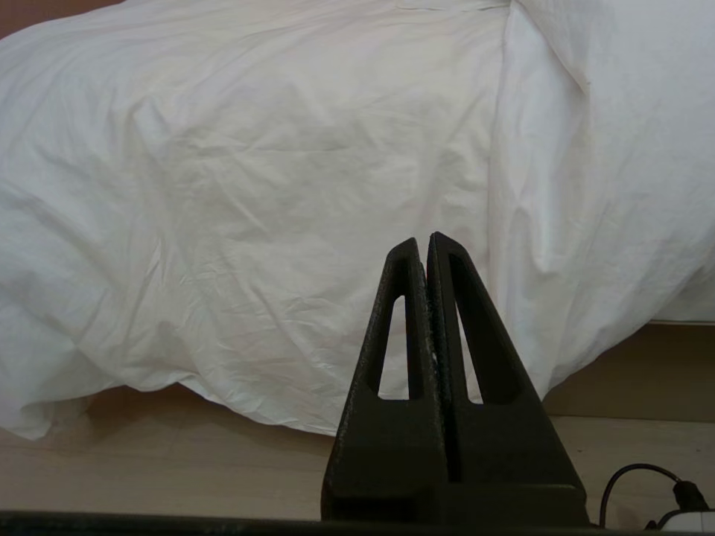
Looking at this photo, what's the depth of the spot at 25,147? A rough figure will do. -> 0.56 m
Guess how far the spot at 248,268 is from the lens. A rough figure will do. -> 0.56 m
depth of the spot at 89,253
A rough figure will do. -> 0.56 m
I'm trying to figure out how much farther back the spot at 480,38 is than the spot at 625,59. Any idea? A rough figure will do. -> 0.11 m
What depth does the camera see the spot at 274,161 at? A rough figure will do. -> 0.52 m
